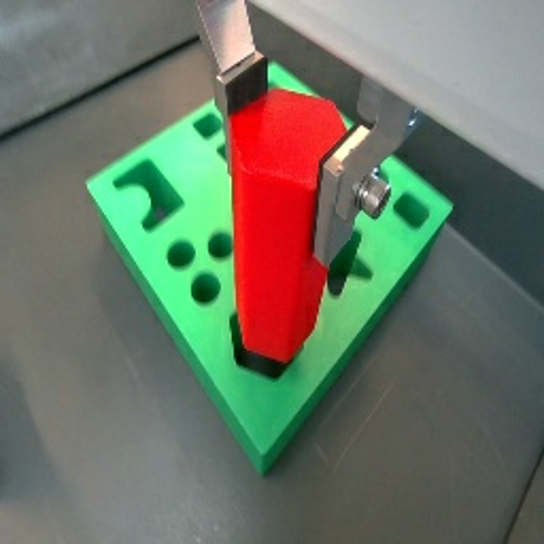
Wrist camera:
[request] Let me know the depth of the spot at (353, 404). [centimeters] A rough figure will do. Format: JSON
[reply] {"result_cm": 26}
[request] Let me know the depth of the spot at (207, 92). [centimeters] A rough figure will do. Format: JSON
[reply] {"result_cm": 44}
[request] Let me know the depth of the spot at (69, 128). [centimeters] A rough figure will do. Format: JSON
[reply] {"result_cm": 40}
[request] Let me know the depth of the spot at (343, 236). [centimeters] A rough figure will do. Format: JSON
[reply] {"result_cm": 12}
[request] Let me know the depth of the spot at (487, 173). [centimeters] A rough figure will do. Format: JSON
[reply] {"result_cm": 31}
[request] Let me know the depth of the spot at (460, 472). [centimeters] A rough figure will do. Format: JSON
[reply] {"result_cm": 24}
